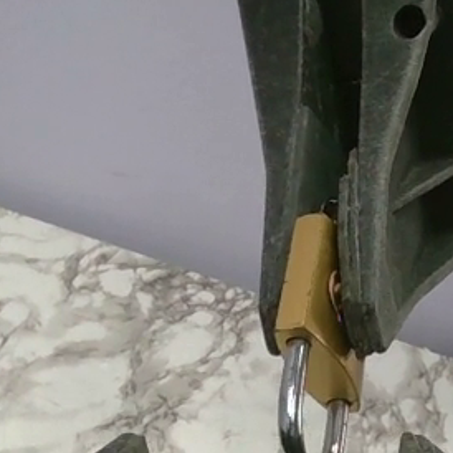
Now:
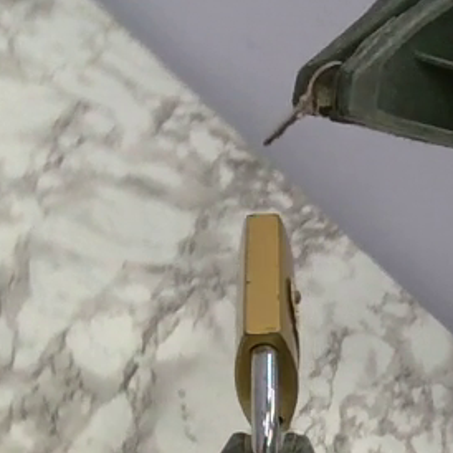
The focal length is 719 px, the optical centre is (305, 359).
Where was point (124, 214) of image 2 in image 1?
[63, 388]
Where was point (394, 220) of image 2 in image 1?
hidden
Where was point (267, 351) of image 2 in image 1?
moved
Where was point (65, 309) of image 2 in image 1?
out of view
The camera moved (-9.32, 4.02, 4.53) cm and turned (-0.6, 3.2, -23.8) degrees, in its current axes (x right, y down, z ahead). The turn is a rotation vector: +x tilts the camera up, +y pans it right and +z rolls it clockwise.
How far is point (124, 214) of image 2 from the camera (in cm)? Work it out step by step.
In image 1: (63, 388)
Lens distortion: small
Corrected for the turn = (63, 388) rotated by (0.6, -3.2, 23.8) degrees = (29, 271)
Disparity in x = 29 - 124 = -95 px
Pixels from centre = 29 - 305 = -276 px
Depth = (focal length * move right - pixels from centre * move ahead) / disparity = (719 * (-9.32) - (-276) * 4.53) / (-95) = (-6701.08 - (-1250.28)) / (-95) = -5450.8 / (-95) = 57.4 cm
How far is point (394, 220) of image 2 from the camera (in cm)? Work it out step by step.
In image 1: hidden, so can't triangulate
Depth: about 80.4 cm
